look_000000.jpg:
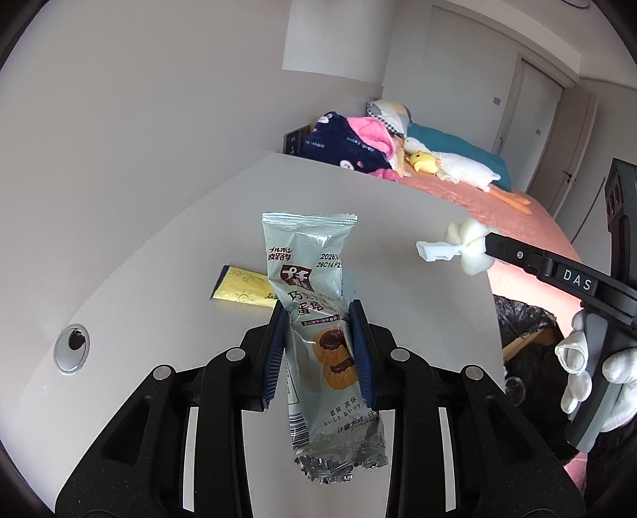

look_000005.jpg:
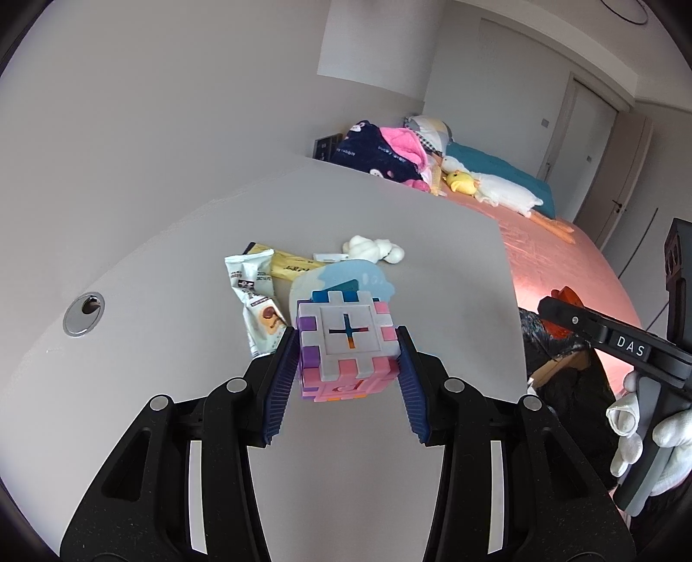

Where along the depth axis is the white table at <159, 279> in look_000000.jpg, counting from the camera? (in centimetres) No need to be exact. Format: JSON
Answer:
{"estimate_cm": 25}
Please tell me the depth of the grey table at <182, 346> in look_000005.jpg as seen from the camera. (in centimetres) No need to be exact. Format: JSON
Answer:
{"estimate_cm": 20}
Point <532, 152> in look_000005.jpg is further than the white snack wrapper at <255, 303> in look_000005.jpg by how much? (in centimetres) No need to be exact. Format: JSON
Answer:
{"estimate_cm": 209}
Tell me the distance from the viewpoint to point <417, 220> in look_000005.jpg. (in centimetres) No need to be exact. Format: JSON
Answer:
{"estimate_cm": 45}
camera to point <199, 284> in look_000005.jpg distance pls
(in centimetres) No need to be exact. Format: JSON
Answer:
{"estimate_cm": 26}
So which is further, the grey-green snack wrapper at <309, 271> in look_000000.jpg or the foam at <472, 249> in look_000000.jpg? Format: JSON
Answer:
{"estimate": "foam"}
